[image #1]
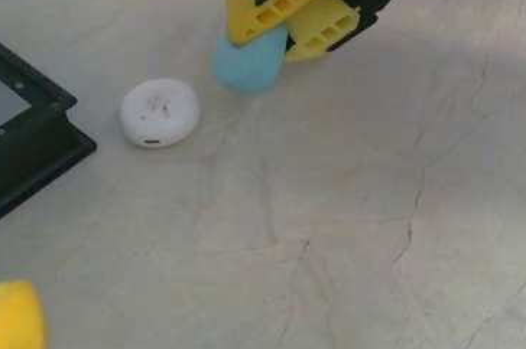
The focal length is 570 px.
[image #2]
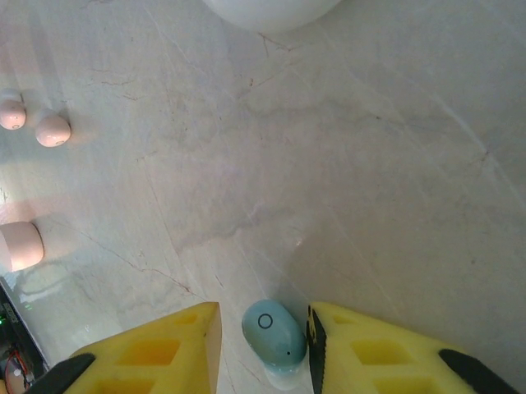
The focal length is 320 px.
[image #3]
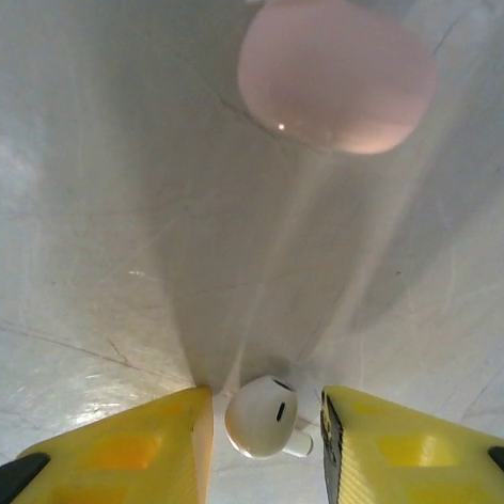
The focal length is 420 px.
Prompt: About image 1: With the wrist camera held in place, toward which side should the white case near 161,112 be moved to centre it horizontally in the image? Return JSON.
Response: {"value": "right"}

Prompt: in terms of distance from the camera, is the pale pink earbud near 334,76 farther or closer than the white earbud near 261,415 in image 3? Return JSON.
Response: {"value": "closer"}

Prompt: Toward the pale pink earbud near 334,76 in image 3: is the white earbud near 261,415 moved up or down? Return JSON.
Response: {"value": "up"}

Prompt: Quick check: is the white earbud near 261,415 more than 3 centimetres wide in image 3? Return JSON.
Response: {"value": false}

